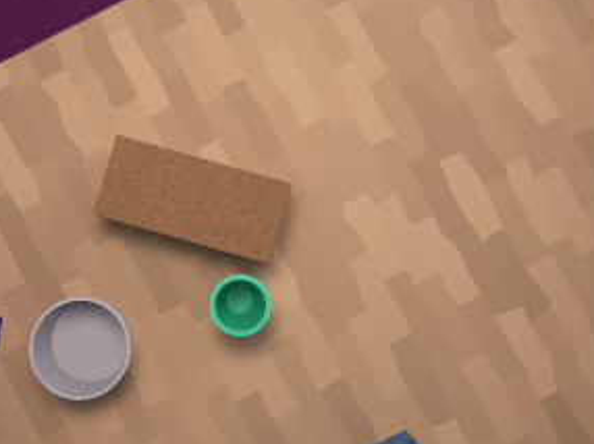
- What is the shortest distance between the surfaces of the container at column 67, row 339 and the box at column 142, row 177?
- about 2.6 inches
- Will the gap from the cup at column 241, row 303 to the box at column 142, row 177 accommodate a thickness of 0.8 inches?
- no
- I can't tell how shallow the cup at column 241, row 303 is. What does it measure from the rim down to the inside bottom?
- about 2.6 inches
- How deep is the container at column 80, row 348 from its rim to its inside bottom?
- about 1.9 inches
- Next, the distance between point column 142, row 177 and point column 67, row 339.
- about 6.3 inches
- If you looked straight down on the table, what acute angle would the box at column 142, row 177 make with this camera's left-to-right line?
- about 15°
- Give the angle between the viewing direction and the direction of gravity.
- about 6°
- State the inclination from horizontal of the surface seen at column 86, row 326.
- about 0°
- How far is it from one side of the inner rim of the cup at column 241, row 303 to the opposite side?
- about 1.6 inches
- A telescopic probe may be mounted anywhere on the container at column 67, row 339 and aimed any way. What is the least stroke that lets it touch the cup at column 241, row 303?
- about 2.7 inches
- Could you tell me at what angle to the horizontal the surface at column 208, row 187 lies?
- about 0°
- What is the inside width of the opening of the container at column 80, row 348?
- about 3.0 inches
